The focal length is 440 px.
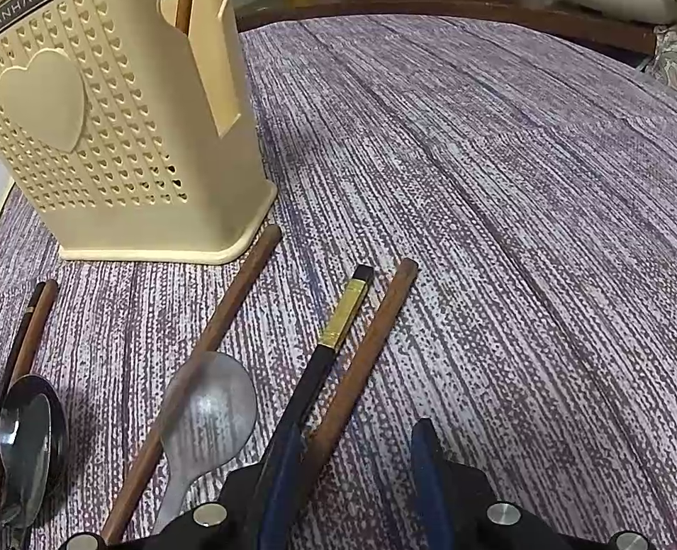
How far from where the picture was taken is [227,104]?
17.5 centimetres

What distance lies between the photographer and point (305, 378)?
0.144 m

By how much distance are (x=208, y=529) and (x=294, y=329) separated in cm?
10.1

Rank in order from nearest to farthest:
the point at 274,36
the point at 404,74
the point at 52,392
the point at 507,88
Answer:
the point at 52,392 < the point at 507,88 < the point at 404,74 < the point at 274,36

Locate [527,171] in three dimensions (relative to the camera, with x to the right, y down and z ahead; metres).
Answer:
(0.101, -0.058, 0.215)

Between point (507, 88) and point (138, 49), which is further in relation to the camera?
point (507, 88)

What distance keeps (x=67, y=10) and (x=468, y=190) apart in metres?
0.193

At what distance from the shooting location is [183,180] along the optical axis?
165mm

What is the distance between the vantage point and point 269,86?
0.349 metres

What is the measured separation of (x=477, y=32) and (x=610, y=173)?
293 millimetres

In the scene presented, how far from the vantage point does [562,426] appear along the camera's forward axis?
0.119m

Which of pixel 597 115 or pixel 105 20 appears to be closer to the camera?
pixel 105 20

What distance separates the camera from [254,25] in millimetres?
705

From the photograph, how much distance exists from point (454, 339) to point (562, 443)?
0.174ft

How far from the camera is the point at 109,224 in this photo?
19.6 centimetres

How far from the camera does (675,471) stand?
9.8 centimetres

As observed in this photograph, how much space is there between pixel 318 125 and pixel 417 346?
0.607 ft

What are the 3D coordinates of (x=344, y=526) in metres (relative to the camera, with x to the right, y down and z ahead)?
(0.001, 0.071, 0.109)

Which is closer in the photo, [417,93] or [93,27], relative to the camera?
[93,27]

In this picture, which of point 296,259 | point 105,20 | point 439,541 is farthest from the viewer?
point 296,259

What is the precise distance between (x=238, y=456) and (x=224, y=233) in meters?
0.100

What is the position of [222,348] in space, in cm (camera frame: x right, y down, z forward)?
(-4.5, 2.7, 16.1)

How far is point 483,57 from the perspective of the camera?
0.351 meters
